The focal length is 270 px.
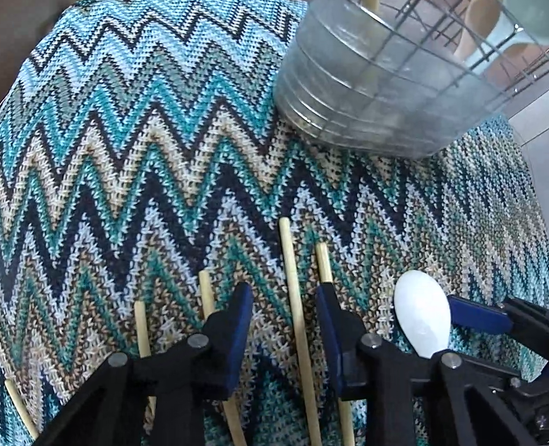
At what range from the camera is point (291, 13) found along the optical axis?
0.211 m

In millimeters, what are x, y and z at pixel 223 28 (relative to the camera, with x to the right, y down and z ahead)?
(-45, -162, 181)

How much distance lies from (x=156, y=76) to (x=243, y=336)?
168mm

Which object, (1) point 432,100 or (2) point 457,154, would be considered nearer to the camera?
(1) point 432,100

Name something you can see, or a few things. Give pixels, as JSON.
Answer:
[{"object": "wire caddy", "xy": [382, 85]}]

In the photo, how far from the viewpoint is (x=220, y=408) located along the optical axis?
108 mm

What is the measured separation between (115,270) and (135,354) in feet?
0.138

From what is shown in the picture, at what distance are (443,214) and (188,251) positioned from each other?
17.7cm

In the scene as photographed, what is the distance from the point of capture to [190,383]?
0.062 metres

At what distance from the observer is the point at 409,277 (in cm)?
15.2

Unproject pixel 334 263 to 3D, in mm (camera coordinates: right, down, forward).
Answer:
(33, 22, 144)

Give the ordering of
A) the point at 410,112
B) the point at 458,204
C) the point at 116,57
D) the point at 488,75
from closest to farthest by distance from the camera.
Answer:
the point at 488,75 < the point at 410,112 < the point at 116,57 < the point at 458,204

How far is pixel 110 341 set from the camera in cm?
10.4

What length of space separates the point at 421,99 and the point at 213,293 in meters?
0.143

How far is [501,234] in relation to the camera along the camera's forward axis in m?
0.193

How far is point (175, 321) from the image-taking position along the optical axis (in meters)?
0.116

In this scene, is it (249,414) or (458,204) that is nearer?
(249,414)

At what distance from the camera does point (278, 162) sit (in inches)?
6.06
